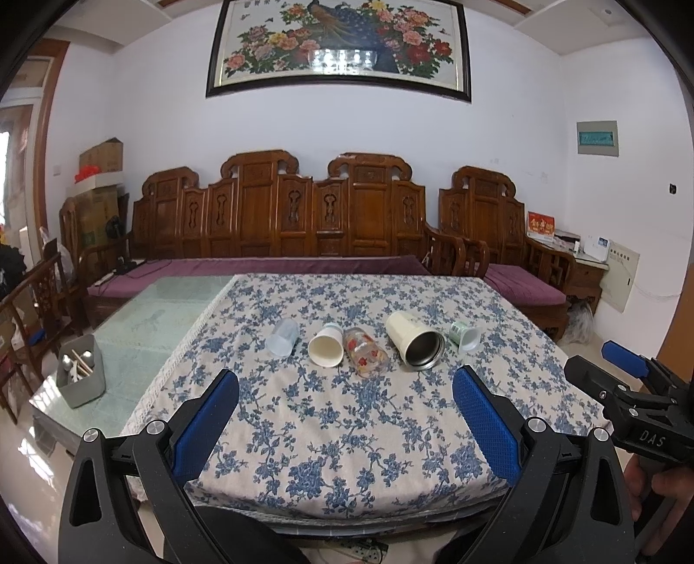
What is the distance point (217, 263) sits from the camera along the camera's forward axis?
56.99 inches

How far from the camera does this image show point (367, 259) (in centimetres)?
152.2

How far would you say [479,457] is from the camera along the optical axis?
312 millimetres

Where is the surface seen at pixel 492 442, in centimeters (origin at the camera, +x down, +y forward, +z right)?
(5.2, 7.3, 5.1)

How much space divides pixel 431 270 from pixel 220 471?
1359mm

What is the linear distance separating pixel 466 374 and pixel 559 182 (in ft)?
7.860

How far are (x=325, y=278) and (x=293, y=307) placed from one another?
0.796 feet

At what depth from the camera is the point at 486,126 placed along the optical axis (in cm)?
140.3

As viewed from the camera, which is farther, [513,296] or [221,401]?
[513,296]

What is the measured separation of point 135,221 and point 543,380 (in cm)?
239.8

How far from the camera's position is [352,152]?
148.4cm

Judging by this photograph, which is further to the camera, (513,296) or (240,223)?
(240,223)

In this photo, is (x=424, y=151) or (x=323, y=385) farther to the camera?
(x=424, y=151)

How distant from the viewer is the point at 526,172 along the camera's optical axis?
4.936 feet

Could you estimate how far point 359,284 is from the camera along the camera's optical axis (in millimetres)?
905

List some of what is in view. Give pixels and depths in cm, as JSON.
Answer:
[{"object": "small green cup", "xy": [465, 335], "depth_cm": 55.3}]

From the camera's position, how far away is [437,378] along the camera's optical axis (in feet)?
1.585

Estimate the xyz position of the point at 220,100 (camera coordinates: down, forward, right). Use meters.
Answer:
(-1.307, 1.294, -0.846)
